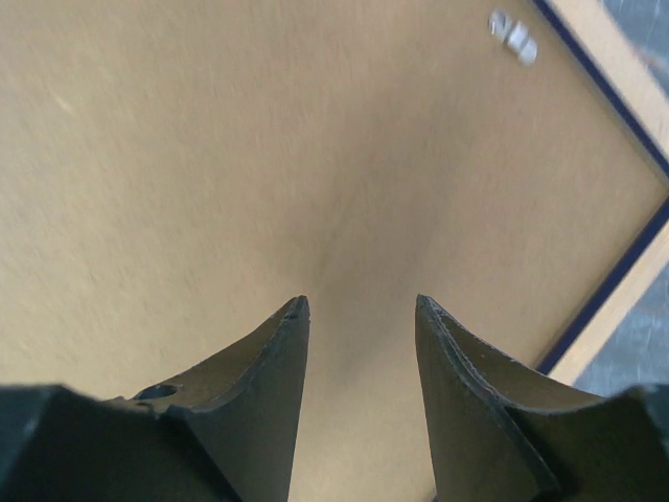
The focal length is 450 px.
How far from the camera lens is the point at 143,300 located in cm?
15.6

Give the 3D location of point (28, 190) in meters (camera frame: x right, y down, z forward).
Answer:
(-0.092, -0.018, 0.141)

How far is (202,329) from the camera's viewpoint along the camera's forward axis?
0.163 metres

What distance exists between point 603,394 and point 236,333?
190 mm

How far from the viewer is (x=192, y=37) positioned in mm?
142

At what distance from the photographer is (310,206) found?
16.2cm

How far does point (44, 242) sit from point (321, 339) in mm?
97

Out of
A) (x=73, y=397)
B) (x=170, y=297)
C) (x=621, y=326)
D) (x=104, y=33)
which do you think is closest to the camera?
(x=73, y=397)

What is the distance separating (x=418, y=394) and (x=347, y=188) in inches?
3.69

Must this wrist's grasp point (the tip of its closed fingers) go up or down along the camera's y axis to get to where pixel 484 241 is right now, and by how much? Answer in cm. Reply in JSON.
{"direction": "up", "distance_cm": 2.2}

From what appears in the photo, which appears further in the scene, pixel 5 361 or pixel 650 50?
pixel 650 50

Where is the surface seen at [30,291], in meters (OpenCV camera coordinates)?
(-0.095, 0.013, 0.147)

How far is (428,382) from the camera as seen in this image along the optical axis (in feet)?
0.375

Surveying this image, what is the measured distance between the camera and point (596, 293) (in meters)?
0.199

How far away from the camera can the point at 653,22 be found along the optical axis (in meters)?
0.183

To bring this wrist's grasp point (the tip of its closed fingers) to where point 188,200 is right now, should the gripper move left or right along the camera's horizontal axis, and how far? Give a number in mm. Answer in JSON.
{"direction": "left", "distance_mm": 57}

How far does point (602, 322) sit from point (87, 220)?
207mm

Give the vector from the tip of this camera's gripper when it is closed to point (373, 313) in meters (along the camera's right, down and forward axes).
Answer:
(0.007, 0.007, 0.028)

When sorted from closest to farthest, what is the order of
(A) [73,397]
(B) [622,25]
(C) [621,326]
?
1. (A) [73,397]
2. (B) [622,25]
3. (C) [621,326]

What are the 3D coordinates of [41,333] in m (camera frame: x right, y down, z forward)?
(-0.094, 0.026, 0.151)

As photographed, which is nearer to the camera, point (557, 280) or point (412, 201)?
point (412, 201)

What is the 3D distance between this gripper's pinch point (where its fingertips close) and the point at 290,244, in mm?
35

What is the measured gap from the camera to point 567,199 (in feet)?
0.613

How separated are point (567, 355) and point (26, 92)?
221 millimetres

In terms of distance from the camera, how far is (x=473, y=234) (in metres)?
0.180

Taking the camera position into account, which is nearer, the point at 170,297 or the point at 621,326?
the point at 170,297

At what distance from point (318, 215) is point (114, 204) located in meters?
0.066
